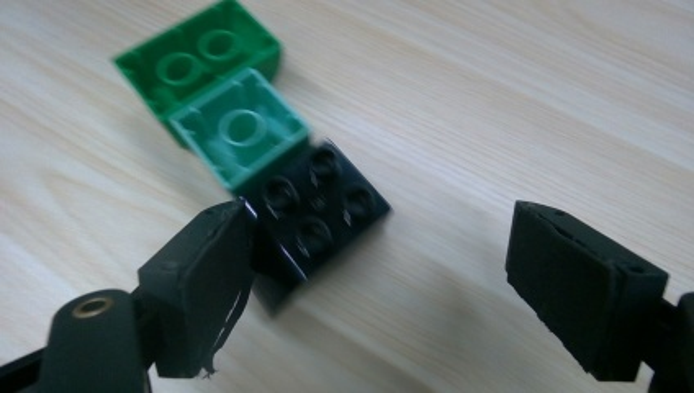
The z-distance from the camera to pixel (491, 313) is 11.5 centimeters.
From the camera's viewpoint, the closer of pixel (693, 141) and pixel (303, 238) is pixel (303, 238).
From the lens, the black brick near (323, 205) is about 11.5 centimeters away.
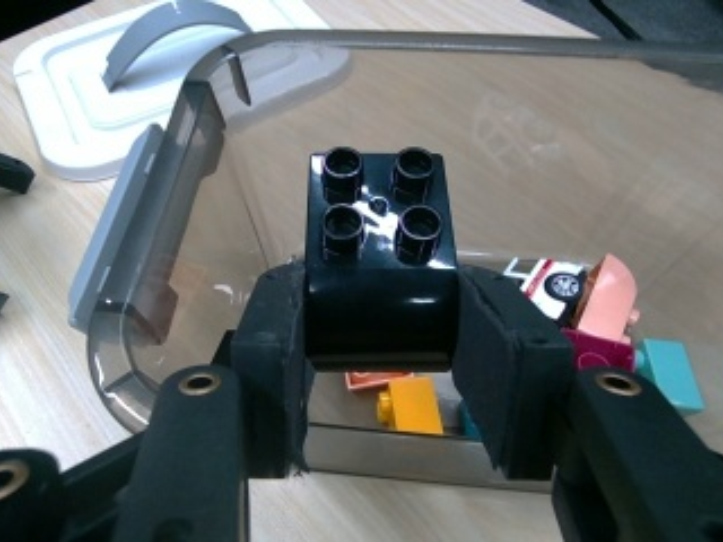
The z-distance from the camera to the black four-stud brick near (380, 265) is 10.5 centimeters.
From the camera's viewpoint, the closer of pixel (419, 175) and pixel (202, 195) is pixel (419, 175).
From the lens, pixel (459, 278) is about 10.3 centimeters away.
